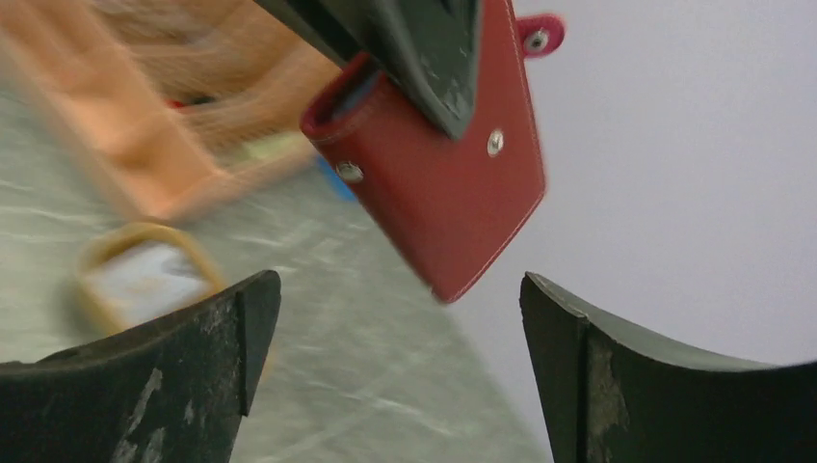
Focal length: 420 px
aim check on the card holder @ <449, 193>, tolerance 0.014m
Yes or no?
no
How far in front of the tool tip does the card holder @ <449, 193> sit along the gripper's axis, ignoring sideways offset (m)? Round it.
0.02m
